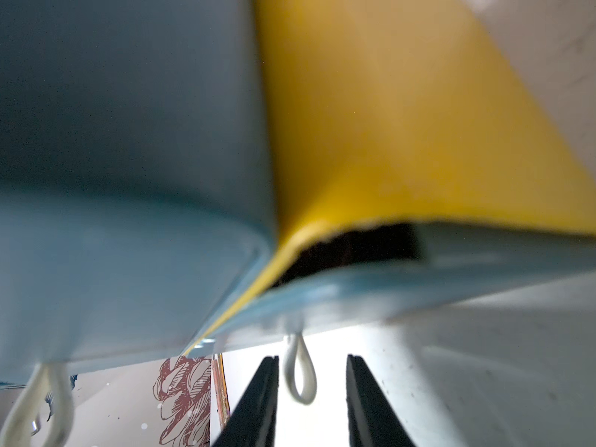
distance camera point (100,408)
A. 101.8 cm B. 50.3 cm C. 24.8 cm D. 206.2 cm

B.

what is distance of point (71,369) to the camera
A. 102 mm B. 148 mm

A.

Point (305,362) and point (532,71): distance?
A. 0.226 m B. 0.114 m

B.

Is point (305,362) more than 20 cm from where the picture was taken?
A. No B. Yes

A.

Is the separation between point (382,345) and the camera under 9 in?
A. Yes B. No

A.

